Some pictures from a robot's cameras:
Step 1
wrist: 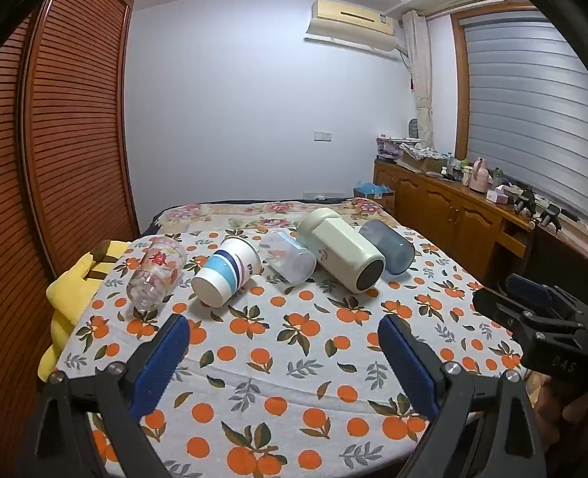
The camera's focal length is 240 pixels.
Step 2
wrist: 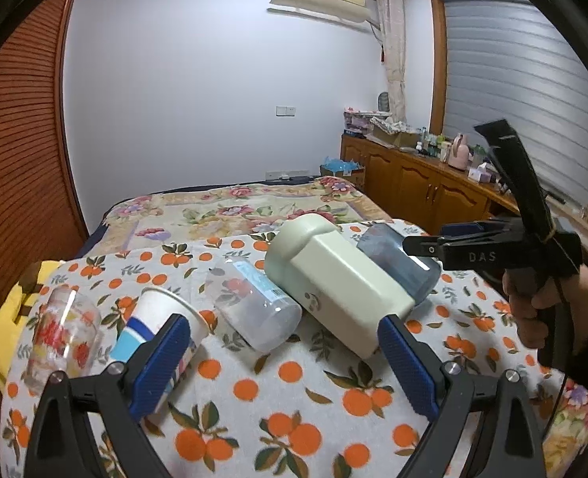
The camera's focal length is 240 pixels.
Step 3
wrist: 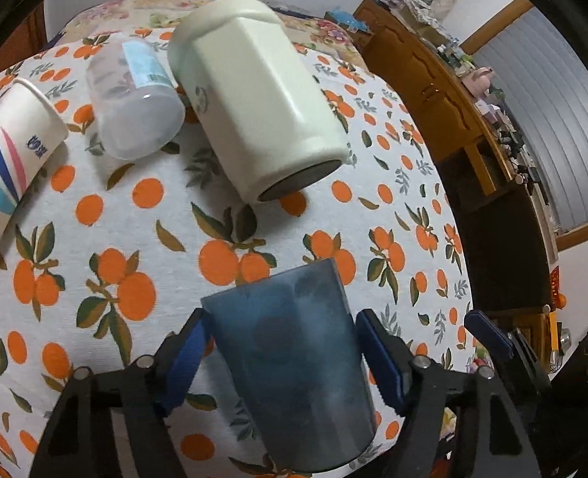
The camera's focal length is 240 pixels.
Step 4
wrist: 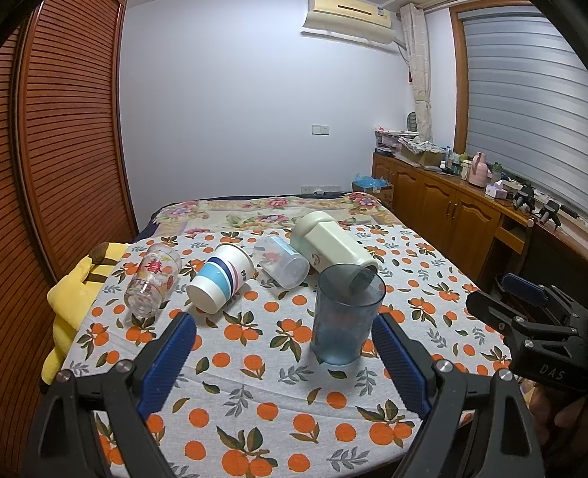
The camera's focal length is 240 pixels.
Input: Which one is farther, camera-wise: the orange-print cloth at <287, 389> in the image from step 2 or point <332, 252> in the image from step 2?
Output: point <332, 252> in the image from step 2
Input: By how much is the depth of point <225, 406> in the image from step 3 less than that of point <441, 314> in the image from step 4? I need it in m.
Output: 0.198 m
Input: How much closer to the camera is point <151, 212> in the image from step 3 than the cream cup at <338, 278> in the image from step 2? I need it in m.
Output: 0.067 m
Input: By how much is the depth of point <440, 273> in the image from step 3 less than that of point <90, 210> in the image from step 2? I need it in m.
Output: 1.425 m
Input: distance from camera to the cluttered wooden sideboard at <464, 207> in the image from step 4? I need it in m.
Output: 1.286 m
